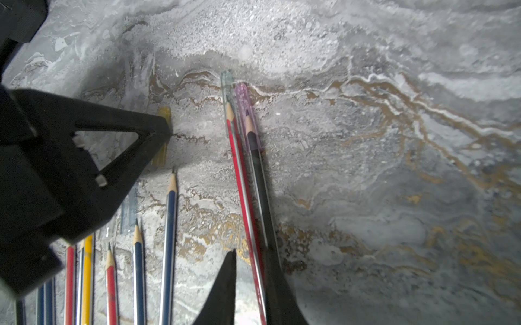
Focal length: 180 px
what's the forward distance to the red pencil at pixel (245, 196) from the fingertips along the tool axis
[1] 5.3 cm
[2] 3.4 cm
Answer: [2] 3.4 cm
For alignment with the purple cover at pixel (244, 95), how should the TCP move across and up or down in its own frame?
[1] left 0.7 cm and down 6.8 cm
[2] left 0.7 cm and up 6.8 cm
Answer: [2] left 0.7 cm and up 6.8 cm
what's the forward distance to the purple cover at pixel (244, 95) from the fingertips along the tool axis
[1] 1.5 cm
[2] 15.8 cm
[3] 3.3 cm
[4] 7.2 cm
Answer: [4] 7.2 cm
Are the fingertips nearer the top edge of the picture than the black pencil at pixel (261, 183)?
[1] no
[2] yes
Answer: [1] no
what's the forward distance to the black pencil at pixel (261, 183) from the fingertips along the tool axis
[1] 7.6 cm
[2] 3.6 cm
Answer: [2] 3.6 cm
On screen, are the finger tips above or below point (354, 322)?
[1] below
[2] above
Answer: [2] above
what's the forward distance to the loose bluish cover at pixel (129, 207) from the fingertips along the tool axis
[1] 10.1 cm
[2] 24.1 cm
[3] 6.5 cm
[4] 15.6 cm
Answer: [3] 6.5 cm
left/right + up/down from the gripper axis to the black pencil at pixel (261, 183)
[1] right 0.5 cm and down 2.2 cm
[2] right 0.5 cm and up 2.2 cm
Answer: [2] right 0.5 cm and up 2.2 cm
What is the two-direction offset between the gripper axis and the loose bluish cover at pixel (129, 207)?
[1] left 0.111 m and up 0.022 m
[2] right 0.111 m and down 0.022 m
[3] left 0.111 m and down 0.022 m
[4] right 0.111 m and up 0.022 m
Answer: [3] left 0.111 m and down 0.022 m
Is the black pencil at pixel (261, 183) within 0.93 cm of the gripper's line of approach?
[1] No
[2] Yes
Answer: [1] No
